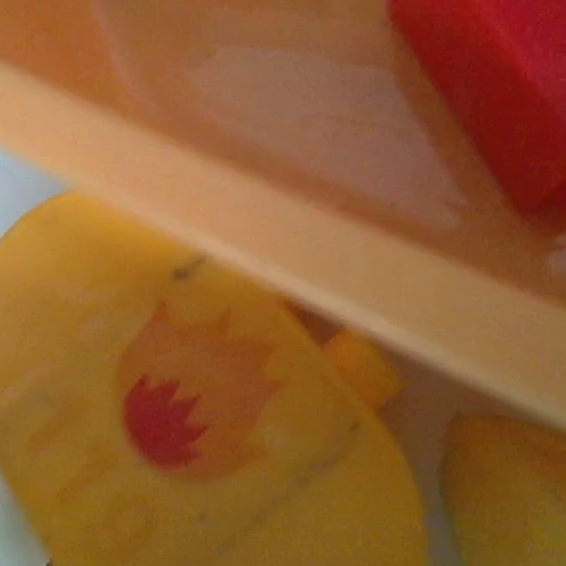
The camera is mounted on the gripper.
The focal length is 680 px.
1. When the orange container located at (167, 169) is dragged toward the photo's centre, which side of it leads, right or left?
right
2. Which edge of the photo, left or right, is the orange container located at (167, 169) nearer to?
left
